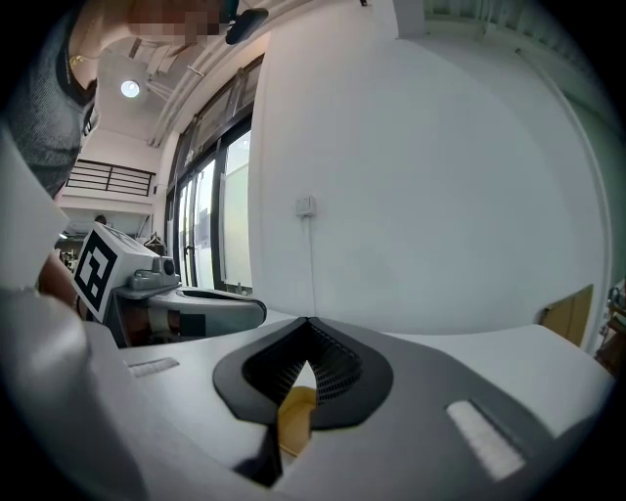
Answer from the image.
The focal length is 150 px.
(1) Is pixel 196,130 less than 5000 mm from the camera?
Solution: yes
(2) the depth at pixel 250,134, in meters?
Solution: 0.812 m
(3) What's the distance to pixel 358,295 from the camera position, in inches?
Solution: 21.6 in
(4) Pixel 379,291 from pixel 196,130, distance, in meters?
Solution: 4.154 m
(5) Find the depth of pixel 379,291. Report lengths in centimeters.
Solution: 51.4 cm
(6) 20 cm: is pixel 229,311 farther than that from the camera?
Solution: no
